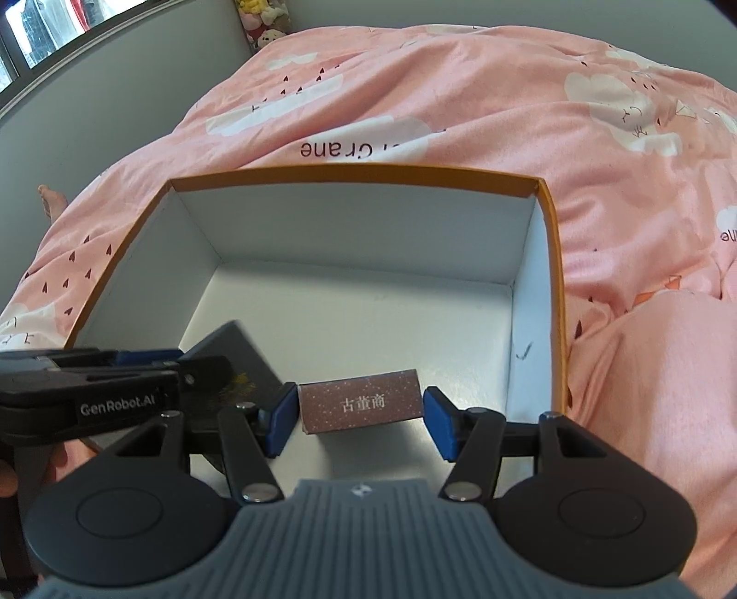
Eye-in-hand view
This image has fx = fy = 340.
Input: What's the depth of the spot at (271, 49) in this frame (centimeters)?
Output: 67.0 centimeters
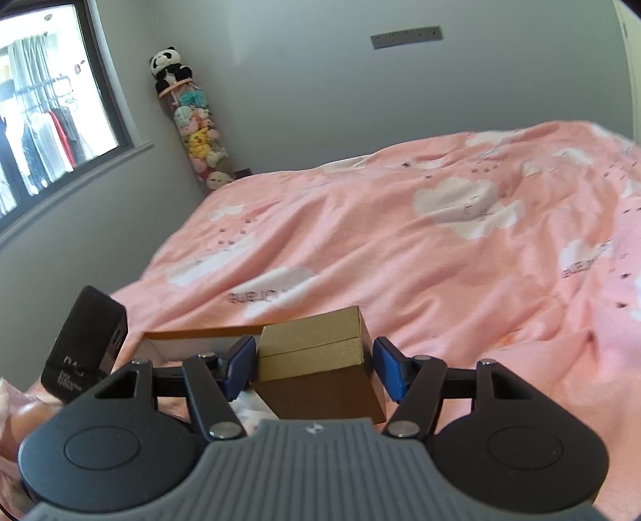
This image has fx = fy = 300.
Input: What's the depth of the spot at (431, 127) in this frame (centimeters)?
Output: 163.3 centimeters
